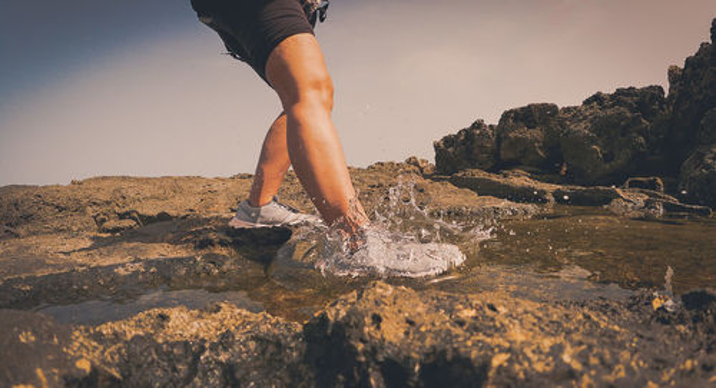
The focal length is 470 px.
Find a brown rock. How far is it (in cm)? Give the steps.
Position in the image: (467, 149)
Endpoints: (436, 161), (494, 139)
Apparent span = sqrt((494 - 436)^2 + (161 - 139)^2) = 62 px
Real span: about 51.0 cm
Depth = focal length * real span / apparent span = 470 * 51.0 / 62 = 386.6 cm
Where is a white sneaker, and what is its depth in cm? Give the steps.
Position in the image: (269, 215)
Endpoints: (234, 216), (320, 219)
Apparent span = sqrt((320 - 234)^2 + (219 - 216)^2) = 86 px
Real span: about 26.0 cm
Depth = focal length * real span / apparent span = 470 * 26.0 / 86 = 142.1 cm
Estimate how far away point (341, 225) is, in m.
1.063
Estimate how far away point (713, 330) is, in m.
0.672
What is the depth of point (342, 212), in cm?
104.5
